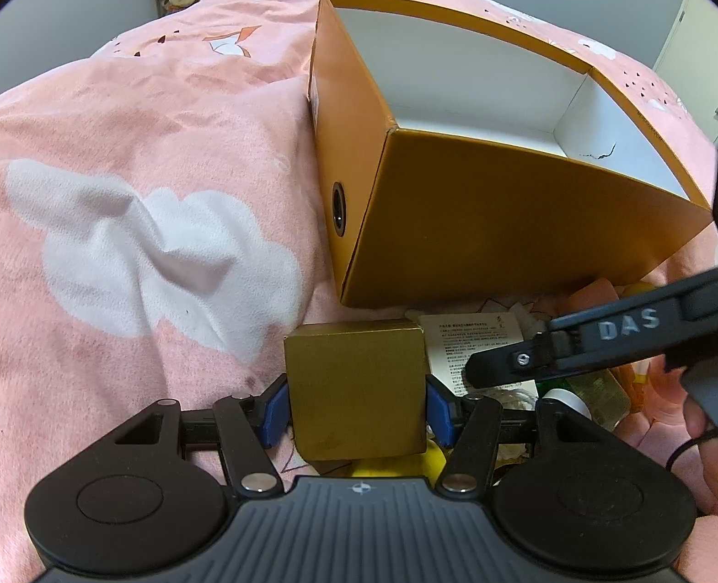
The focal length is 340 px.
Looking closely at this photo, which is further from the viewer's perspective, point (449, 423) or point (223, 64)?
point (223, 64)

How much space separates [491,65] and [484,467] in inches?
14.08

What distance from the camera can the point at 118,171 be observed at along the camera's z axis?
0.14 meters

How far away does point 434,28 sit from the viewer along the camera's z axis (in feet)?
0.76

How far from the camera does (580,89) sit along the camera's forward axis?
0.912ft

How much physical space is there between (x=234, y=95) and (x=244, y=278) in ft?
0.68

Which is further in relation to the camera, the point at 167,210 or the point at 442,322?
the point at 442,322

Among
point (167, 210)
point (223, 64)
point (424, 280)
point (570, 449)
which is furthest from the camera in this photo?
point (223, 64)

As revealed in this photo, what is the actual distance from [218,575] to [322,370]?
89mm

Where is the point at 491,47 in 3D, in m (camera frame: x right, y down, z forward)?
(0.128, -0.239, 0.251)

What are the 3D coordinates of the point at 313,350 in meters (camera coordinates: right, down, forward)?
(-0.016, 0.021, 0.123)

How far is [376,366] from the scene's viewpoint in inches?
4.84

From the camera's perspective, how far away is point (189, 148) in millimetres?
190

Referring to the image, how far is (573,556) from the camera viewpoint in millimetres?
34

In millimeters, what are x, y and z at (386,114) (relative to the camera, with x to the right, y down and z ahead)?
(9, -60, 104)

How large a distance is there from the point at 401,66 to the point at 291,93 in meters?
0.11

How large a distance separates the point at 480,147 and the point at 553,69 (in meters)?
0.30

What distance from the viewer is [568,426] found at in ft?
0.25

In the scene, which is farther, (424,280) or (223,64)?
(223,64)

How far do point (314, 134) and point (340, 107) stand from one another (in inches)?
3.74

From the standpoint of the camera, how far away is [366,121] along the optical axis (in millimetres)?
121

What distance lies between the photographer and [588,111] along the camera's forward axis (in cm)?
27.8

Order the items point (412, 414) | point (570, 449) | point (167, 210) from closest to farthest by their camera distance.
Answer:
point (570, 449) < point (412, 414) < point (167, 210)
